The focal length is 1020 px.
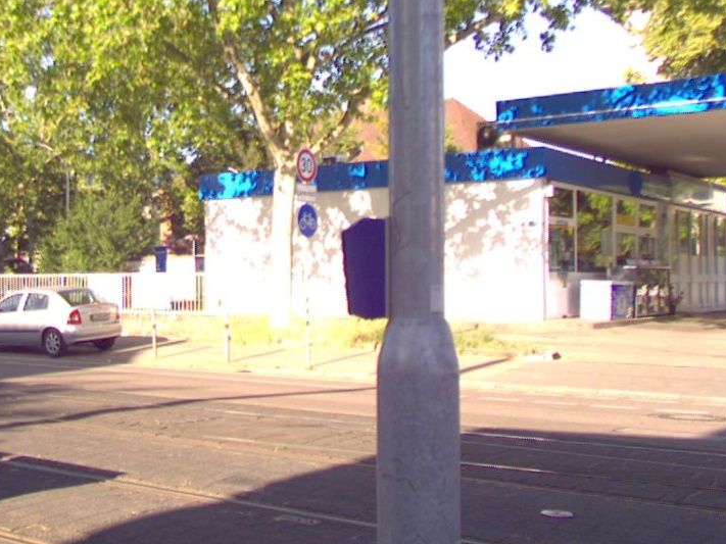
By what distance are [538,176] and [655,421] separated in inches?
531

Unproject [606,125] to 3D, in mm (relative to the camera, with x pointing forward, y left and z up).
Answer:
(24271, -5207, 3188)

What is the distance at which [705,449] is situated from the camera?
28.6 feet

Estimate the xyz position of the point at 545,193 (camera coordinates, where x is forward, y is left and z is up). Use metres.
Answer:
(24.12, -3.93, 1.72)

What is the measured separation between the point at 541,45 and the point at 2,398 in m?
14.4

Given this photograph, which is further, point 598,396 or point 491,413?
point 598,396

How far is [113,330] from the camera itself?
830 inches

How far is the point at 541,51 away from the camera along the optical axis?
71.7 ft

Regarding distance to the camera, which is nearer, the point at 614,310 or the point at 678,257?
the point at 614,310

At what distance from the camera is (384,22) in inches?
75.4

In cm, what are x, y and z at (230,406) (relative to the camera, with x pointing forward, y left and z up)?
(1089, 142, -141)

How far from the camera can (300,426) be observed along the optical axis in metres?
9.56

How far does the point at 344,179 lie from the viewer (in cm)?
2645

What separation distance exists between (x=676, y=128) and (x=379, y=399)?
14.9 metres

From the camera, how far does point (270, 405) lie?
37.5 ft

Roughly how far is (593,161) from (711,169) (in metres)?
10.1

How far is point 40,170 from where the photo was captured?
54.8 m

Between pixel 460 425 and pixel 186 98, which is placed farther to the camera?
pixel 186 98

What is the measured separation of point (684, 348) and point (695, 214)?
16.9 metres

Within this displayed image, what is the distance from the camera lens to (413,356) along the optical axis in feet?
63.5

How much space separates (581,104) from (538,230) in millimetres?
2792

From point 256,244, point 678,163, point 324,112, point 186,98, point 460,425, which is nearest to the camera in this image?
point 460,425

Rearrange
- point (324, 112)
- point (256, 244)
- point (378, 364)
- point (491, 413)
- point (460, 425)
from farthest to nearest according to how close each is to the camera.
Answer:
1. point (256, 244)
2. point (324, 112)
3. point (378, 364)
4. point (491, 413)
5. point (460, 425)
